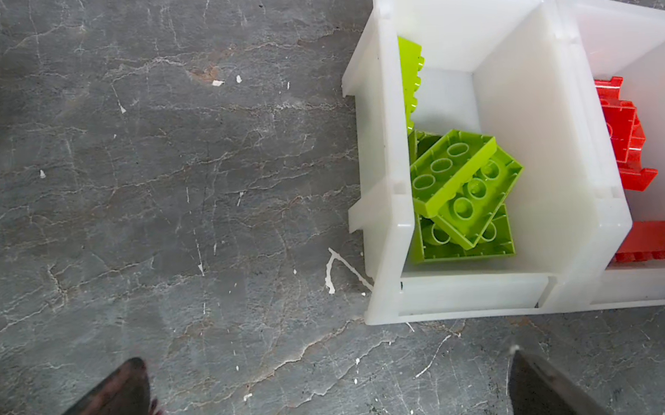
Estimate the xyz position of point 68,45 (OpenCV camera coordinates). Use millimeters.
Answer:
(-164, -95, 227)

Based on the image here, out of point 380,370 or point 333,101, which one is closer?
point 380,370

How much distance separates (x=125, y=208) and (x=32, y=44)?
0.114m

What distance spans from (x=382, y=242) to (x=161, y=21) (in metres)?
0.202

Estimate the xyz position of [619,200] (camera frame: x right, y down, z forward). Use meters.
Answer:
(0.150, -0.004, 0.195)

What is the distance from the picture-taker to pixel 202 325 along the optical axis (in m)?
0.211

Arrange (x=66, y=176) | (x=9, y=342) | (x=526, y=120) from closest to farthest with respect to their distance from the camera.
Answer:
1. (x=9, y=342)
2. (x=66, y=176)
3. (x=526, y=120)

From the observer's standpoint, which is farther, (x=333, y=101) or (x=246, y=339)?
(x=333, y=101)

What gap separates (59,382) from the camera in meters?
0.191

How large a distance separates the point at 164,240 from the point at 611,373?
11.89 inches

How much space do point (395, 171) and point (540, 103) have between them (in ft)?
0.389

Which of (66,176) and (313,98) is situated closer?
(66,176)

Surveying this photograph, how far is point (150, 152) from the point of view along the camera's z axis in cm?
22.5

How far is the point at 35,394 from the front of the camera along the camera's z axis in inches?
7.42

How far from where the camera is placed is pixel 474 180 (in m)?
0.228

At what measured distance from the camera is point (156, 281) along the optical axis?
0.211m

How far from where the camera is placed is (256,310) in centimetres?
21.9

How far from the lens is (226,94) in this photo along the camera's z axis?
244 mm

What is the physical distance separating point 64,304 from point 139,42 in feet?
0.500

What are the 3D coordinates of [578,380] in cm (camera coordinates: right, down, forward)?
(16.2, 10.6, 25.7)

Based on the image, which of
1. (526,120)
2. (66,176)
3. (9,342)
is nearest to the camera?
(9,342)

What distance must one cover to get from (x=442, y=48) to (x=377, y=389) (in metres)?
0.213

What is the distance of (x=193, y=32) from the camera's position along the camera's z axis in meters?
0.248
